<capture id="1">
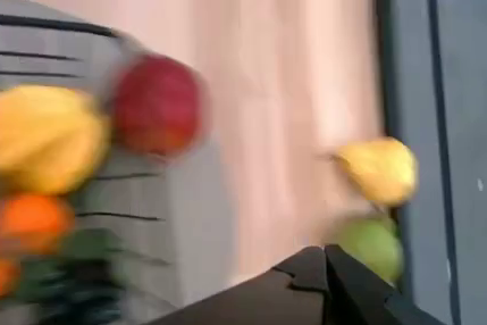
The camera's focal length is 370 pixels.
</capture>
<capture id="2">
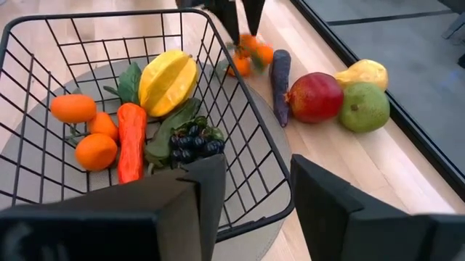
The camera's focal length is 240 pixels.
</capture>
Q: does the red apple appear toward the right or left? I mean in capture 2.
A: Right
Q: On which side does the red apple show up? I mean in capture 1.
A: Left
